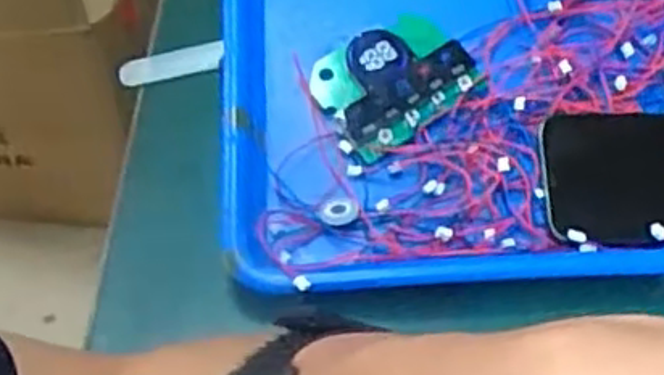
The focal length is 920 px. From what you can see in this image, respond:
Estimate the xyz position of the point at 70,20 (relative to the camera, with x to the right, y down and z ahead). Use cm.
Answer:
(-29.7, -19.0, 103.8)

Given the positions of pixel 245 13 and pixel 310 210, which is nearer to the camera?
pixel 310 210

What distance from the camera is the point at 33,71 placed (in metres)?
1.087

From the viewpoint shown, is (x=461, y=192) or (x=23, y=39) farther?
(x=23, y=39)

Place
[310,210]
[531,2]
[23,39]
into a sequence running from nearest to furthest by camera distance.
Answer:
1. [310,210]
2. [531,2]
3. [23,39]

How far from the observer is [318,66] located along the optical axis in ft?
1.674

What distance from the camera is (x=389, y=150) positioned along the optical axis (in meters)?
0.487

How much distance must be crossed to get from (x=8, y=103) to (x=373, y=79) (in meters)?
0.761

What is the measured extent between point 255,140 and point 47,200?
886 mm

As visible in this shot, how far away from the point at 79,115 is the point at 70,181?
145mm

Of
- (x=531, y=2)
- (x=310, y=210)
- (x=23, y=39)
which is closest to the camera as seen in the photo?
(x=310, y=210)

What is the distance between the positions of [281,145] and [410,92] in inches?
2.96

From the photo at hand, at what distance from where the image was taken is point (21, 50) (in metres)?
1.054

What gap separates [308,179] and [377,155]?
0.039m

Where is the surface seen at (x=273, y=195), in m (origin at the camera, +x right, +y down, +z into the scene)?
(-0.031, 0.004, 0.480)

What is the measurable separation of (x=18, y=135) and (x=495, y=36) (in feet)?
2.735

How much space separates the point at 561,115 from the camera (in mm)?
491

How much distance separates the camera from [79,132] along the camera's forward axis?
1177mm

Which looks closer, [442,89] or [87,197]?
[442,89]

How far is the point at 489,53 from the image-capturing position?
510mm

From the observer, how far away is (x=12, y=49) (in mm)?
1054

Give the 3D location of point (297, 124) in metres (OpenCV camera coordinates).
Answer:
(-0.019, -0.034, 0.500)

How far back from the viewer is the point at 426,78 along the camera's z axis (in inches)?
19.57
